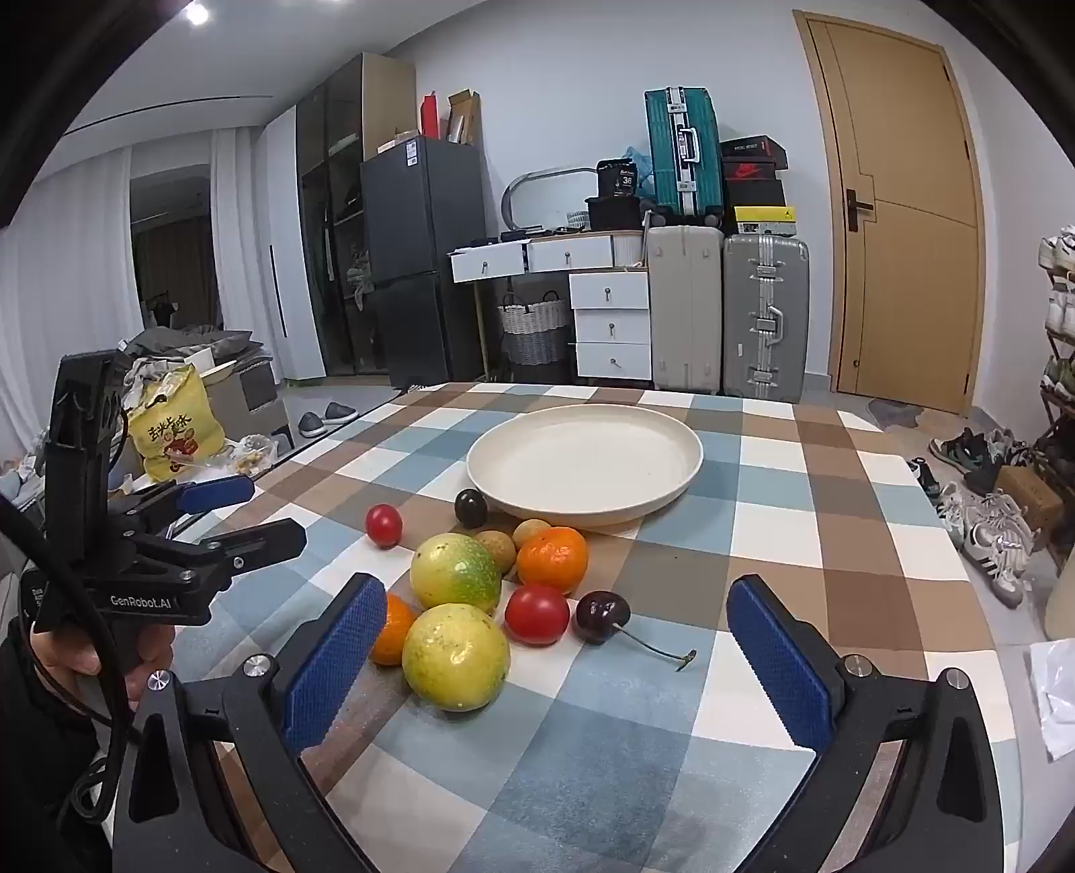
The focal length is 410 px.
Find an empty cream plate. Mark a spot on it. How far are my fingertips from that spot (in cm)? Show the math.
Where the fingertips would meet: pixel (561, 578), depth ≈ 12.9 cm
Empty cream plate: pixel (672, 437), depth ≈ 41.4 cm
Forward = object depth - fingertip depth = 41.4 - 12.9 = 28.5 cm
Right of the fingertips ≈ 11.7 cm
Down from the fingertips ≈ -6.4 cm
Straight-line distance = √(forward² + right² + down²) = √(28.5² + 11.7² + (-6.4)²) = 31.5 cm
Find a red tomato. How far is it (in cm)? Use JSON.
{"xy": [536, 613], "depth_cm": 21.3}
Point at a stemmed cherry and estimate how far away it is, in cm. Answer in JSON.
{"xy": [603, 616], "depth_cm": 21.6}
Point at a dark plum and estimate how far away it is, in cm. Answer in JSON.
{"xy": [471, 508], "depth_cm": 32.6}
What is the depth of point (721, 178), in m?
1.455
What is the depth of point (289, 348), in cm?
310.1
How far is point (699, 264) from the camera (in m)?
1.584
